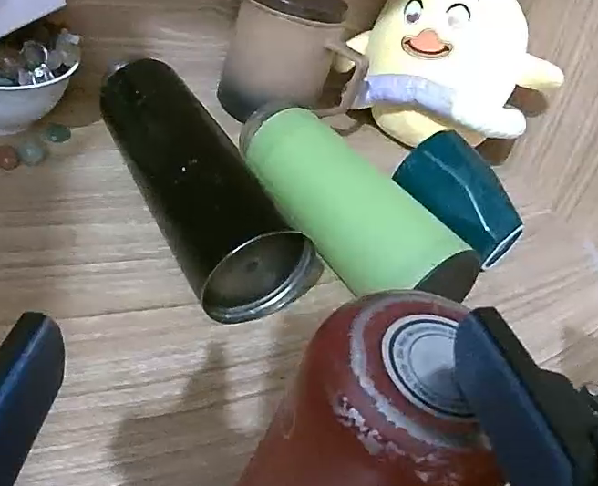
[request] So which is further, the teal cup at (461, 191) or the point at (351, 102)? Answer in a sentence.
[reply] I think the point at (351, 102).
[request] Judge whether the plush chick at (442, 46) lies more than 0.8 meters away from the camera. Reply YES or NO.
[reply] NO
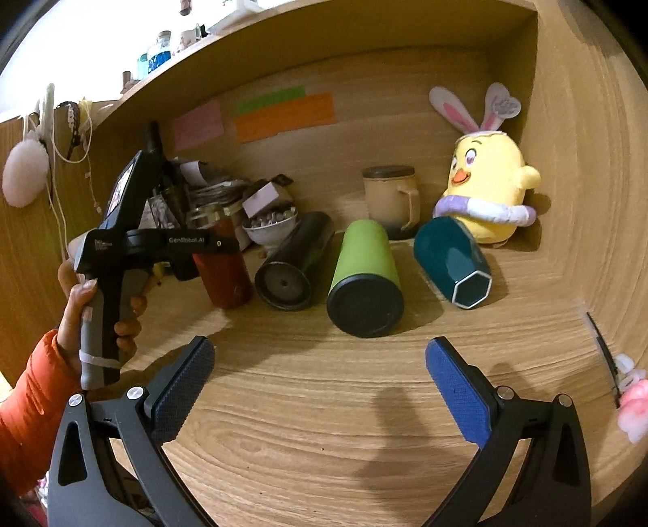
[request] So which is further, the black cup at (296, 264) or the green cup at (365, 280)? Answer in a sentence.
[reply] I think the black cup.
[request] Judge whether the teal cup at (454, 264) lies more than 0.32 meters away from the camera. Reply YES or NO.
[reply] NO
